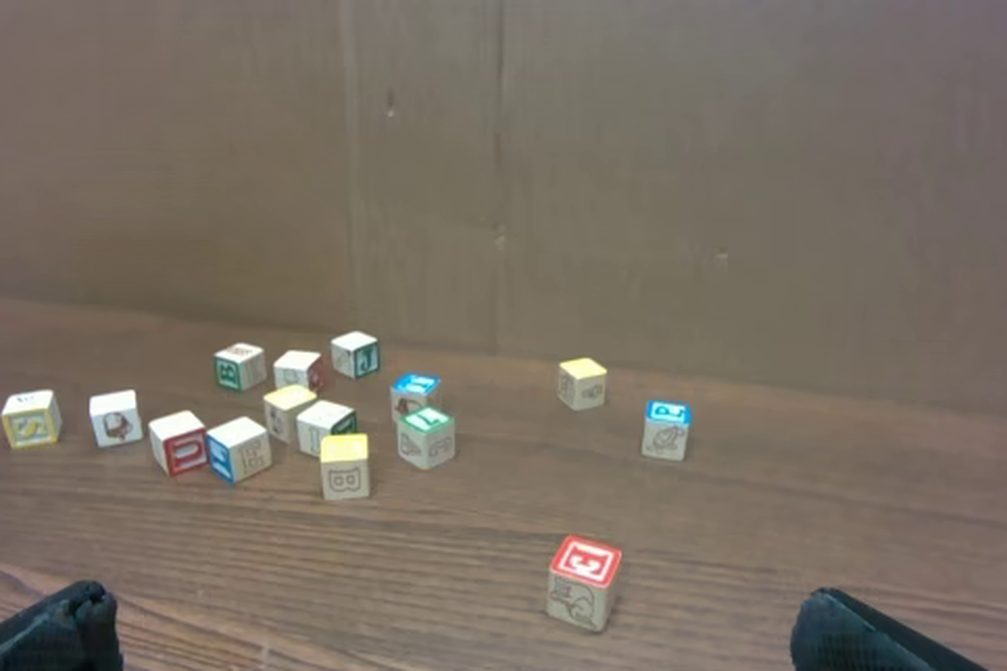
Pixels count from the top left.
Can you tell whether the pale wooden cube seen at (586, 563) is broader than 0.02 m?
yes
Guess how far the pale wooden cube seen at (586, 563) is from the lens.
0.335 m
